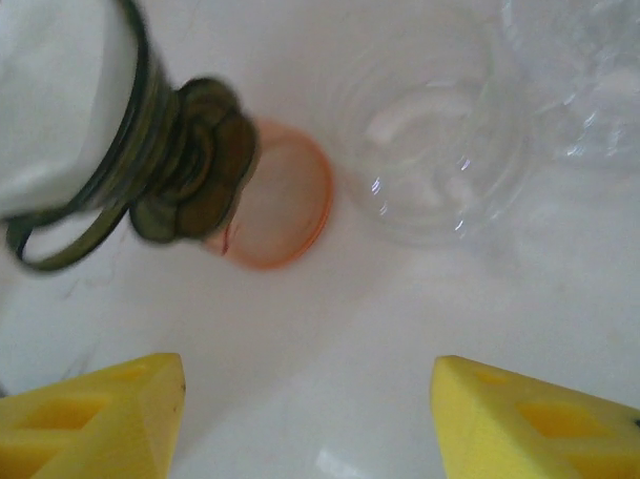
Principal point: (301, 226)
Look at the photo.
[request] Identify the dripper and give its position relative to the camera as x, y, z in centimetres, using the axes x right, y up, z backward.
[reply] (-6.1, 3.5, -21.1)
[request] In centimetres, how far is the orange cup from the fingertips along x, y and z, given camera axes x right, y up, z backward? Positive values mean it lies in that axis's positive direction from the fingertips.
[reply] (-1.4, 4.5, -20.2)
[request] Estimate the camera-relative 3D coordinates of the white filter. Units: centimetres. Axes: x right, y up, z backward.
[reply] (-8.8, 4.6, -13.8)
